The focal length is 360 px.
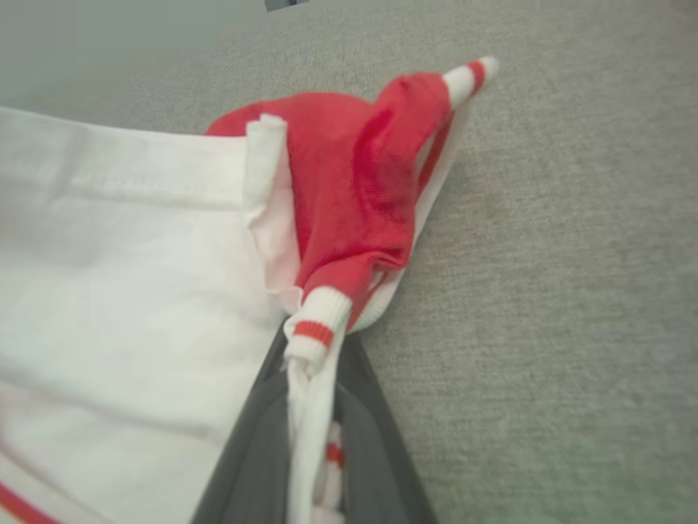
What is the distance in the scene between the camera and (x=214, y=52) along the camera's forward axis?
22.0 centimetres

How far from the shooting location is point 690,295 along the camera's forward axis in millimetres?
83

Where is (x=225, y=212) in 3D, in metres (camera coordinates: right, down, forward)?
(-0.041, -0.016, 0.115)

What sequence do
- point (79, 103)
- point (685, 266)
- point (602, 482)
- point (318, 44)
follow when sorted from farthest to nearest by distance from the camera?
point (79, 103) → point (318, 44) → point (685, 266) → point (602, 482)

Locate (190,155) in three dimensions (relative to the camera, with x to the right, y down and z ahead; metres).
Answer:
(-0.054, -0.036, 0.118)

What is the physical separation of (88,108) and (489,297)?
0.250 meters

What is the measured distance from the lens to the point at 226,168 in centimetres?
11.6

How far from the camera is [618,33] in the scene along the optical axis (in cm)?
14.9

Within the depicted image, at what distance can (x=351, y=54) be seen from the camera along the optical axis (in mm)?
177

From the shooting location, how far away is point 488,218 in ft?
0.337

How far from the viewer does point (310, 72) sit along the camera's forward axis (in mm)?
172

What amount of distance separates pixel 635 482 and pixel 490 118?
107mm

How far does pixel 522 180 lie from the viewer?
0.108 meters

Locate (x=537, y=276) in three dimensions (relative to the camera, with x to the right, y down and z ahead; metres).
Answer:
(0.045, 0.004, 0.091)

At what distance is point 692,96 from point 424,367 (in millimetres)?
122

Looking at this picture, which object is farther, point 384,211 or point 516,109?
point 516,109

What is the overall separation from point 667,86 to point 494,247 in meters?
0.087

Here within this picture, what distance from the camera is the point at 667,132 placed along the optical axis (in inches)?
4.42

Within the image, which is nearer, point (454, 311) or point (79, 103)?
point (454, 311)

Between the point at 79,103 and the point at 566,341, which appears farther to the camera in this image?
the point at 79,103

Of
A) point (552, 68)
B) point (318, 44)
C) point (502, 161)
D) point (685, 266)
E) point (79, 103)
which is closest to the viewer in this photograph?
point (685, 266)
